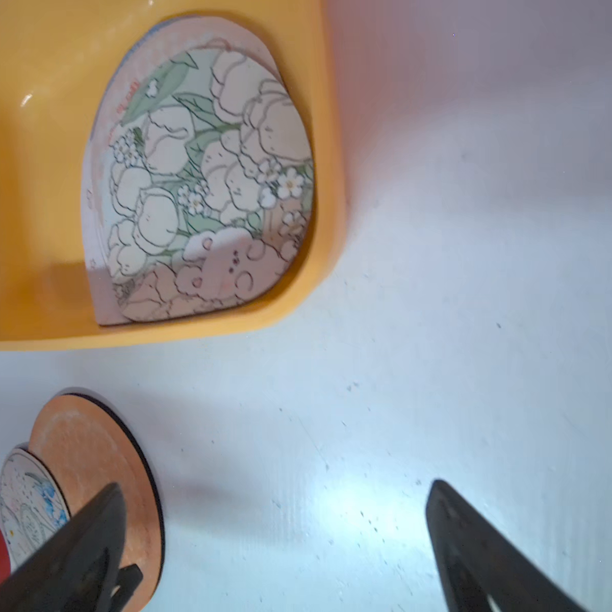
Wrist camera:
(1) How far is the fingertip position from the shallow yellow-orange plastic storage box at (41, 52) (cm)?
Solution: 39.3 centimeters
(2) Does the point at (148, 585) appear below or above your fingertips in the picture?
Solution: below
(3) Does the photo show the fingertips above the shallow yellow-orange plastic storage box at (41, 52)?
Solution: no
